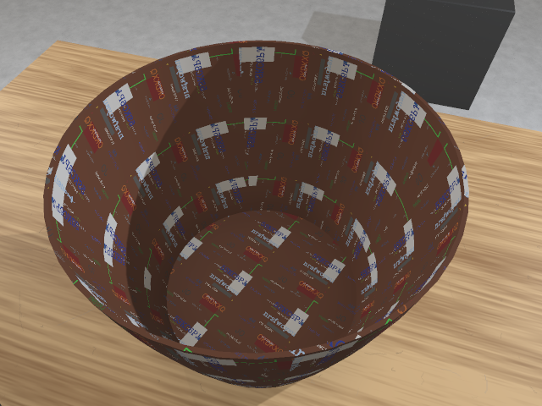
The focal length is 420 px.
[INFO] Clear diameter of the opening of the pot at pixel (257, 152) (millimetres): 221
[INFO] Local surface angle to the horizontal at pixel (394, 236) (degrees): 79
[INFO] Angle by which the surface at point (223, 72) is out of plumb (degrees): 6
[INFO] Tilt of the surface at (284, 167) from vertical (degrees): 12
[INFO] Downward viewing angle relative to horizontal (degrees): 52
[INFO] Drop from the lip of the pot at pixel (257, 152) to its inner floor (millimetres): 162
